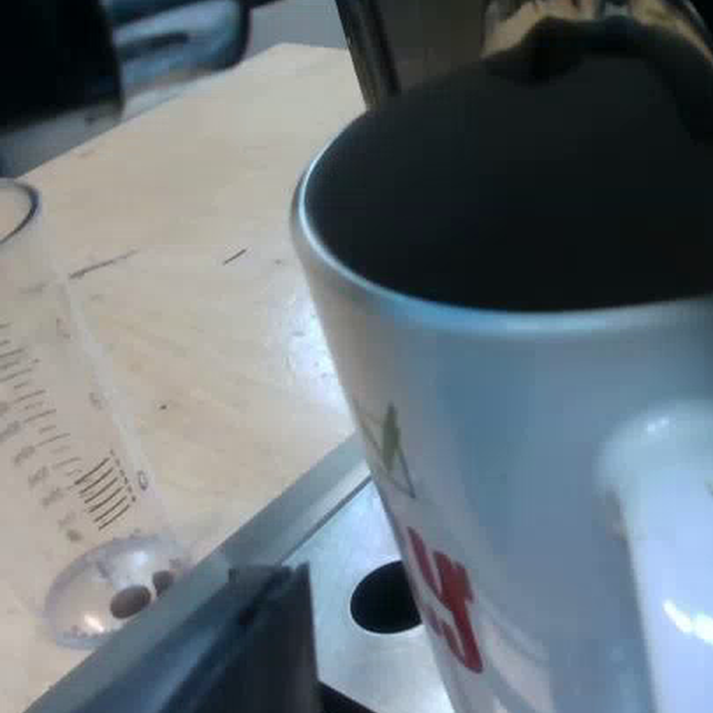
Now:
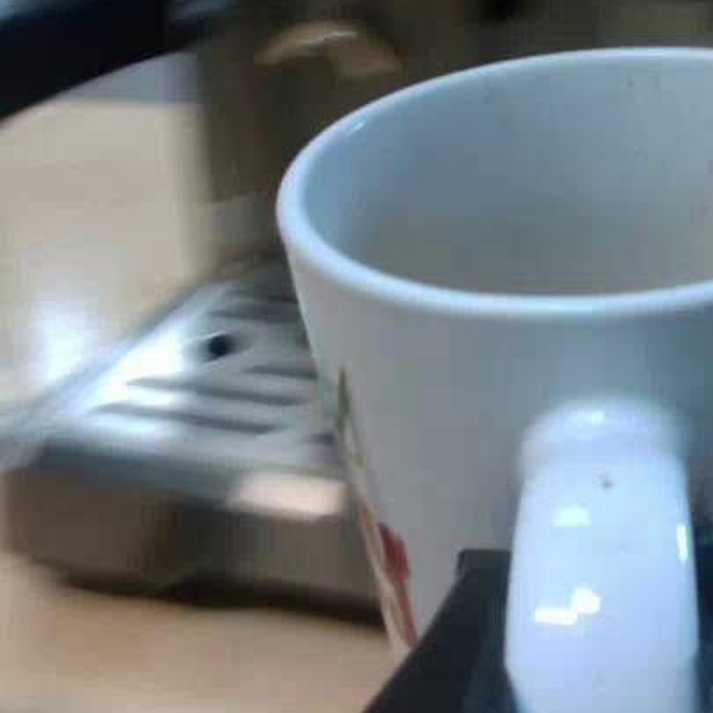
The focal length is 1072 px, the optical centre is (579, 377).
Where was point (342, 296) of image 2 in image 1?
moved
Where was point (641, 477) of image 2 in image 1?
moved
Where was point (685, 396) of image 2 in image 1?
moved
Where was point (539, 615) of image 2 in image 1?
moved
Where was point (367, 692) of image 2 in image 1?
out of view
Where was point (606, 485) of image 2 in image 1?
moved
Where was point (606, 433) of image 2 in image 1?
moved
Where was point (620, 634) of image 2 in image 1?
moved
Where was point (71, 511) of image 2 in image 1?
out of view
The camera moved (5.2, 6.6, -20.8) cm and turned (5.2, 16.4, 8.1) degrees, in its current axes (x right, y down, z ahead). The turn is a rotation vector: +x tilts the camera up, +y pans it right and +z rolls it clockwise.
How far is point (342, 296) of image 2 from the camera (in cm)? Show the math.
In image 1: it moved, so can't triangulate
Depth ≈ 12.2 cm
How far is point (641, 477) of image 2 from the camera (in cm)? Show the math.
In image 1: it moved, so can't triangulate
Depth ≈ 10.6 cm
